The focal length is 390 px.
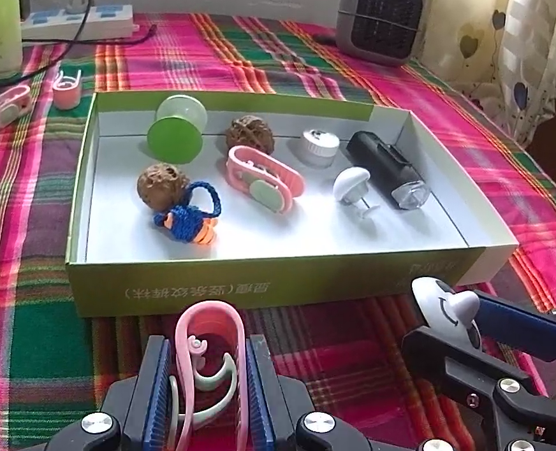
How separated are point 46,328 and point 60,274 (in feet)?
0.10

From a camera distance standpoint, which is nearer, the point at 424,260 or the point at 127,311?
the point at 127,311

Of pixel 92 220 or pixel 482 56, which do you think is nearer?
pixel 92 220

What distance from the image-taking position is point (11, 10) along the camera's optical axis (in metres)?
0.26

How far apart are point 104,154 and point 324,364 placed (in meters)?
0.18

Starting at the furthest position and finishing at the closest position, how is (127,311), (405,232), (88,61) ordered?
(88,61)
(405,232)
(127,311)

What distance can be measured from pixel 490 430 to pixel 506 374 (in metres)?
0.02

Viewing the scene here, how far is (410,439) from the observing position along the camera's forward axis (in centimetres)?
14.7

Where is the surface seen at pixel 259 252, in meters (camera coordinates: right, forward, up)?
(-0.010, 0.201, -0.014)

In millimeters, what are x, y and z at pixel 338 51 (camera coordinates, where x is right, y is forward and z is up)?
(90, 502, 238)

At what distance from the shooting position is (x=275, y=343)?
16.7 cm

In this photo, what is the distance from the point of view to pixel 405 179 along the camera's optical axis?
249 millimetres

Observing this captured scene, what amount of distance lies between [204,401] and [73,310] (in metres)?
0.08

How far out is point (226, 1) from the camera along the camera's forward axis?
0.59 metres

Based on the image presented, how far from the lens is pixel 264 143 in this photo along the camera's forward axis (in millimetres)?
241

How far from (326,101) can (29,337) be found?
24.0 centimetres

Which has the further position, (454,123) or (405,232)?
(454,123)

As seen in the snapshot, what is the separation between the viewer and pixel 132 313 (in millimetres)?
154

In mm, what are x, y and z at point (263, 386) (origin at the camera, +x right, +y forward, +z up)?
(-3, 91, -39)

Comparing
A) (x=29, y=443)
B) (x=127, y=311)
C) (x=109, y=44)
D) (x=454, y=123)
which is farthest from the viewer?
(x=454, y=123)

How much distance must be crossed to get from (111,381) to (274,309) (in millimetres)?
80

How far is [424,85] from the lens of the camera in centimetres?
49.4

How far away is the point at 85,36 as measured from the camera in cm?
37.5
